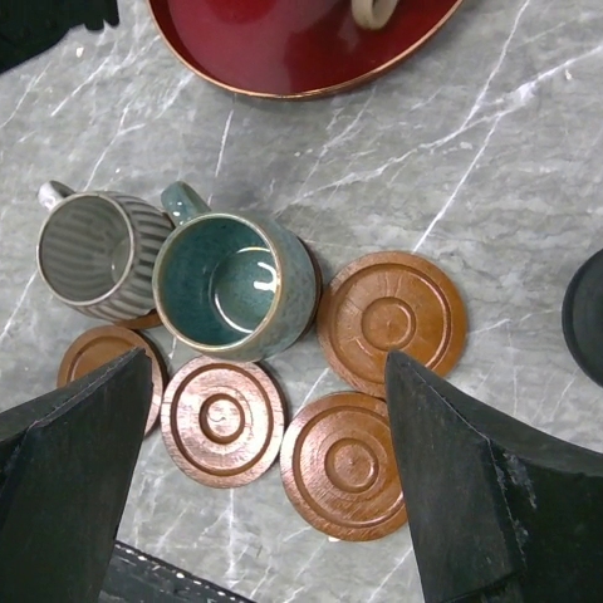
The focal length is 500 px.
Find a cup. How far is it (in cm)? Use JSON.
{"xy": [234, 279], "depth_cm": 40.0}
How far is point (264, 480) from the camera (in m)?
0.398
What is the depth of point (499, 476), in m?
0.070
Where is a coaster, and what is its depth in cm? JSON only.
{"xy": [338, 457], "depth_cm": 37.6}
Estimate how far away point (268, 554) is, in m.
0.392
